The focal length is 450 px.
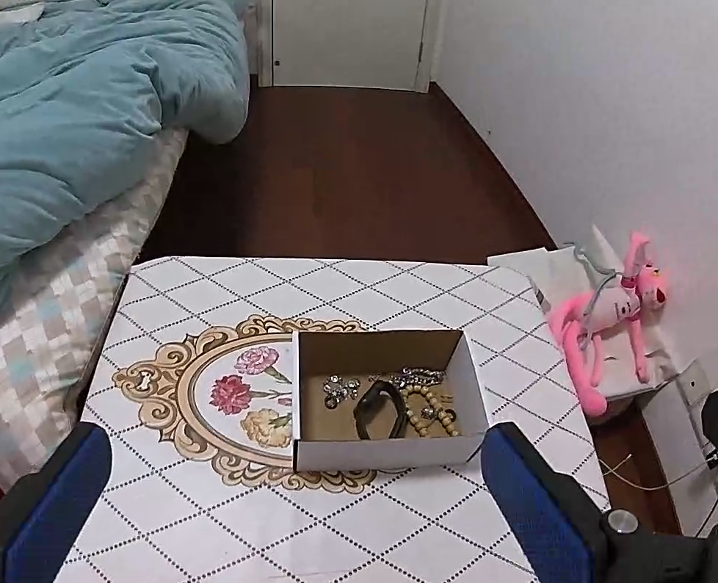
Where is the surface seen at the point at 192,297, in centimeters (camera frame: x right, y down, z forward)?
(-20.7, 0.8, 53.6)

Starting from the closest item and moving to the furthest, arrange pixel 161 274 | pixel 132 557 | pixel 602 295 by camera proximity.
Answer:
pixel 132 557, pixel 161 274, pixel 602 295

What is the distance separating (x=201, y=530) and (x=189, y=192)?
4.317ft

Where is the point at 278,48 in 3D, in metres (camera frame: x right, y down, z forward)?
(-0.378, -1.260, 2.056)

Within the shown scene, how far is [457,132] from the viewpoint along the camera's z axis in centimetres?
203.2

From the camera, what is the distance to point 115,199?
63.6cm

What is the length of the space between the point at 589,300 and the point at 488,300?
17.99 inches

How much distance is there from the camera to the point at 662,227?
85.0cm

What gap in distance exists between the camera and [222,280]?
56.3 centimetres

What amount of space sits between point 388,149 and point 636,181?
3.609 ft

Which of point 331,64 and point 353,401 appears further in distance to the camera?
point 331,64

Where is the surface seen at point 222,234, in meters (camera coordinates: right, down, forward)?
(-0.411, -0.175, 1.317)

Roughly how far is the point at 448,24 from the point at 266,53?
3.145 feet

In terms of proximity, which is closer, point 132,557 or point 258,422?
point 132,557

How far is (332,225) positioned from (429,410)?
1014mm

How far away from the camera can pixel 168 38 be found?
1063 mm

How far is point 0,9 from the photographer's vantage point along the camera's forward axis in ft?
4.61

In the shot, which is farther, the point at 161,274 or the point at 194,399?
the point at 161,274

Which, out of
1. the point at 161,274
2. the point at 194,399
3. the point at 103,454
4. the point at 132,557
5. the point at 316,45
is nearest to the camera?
the point at 103,454

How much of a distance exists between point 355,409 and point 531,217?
124.8cm

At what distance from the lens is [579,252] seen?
1054 mm

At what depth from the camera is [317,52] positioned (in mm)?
2108

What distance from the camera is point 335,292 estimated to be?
0.57m
